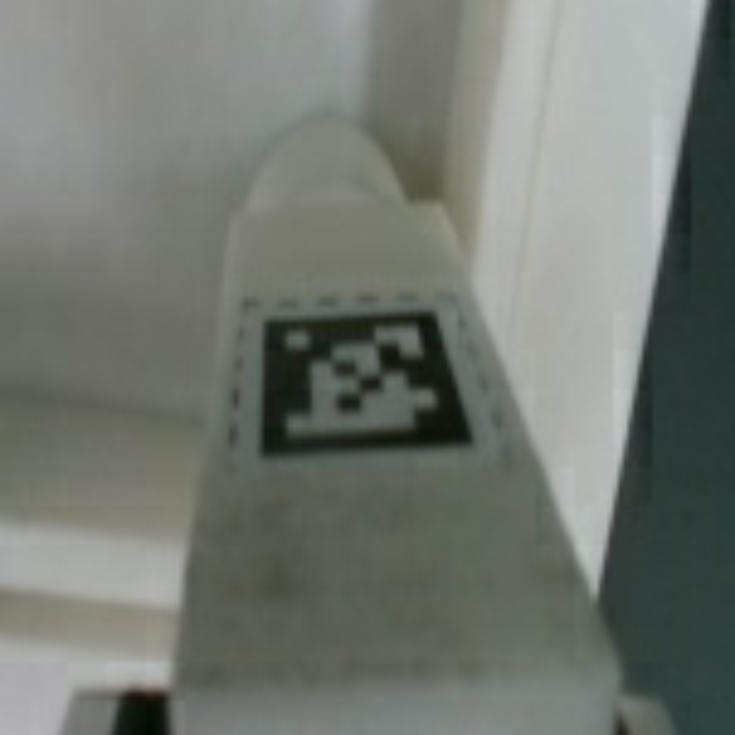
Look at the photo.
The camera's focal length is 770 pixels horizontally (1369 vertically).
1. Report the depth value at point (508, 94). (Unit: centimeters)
11.3
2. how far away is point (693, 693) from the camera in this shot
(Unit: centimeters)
17.5
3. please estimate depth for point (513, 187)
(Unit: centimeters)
11.6
